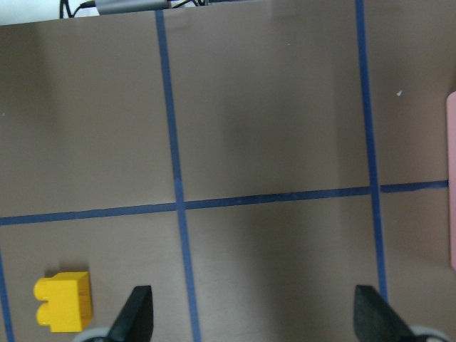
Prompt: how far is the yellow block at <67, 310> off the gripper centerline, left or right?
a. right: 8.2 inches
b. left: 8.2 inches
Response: b

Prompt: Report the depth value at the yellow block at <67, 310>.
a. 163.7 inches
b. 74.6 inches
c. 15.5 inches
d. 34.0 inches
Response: c

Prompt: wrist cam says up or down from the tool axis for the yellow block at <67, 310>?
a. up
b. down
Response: b

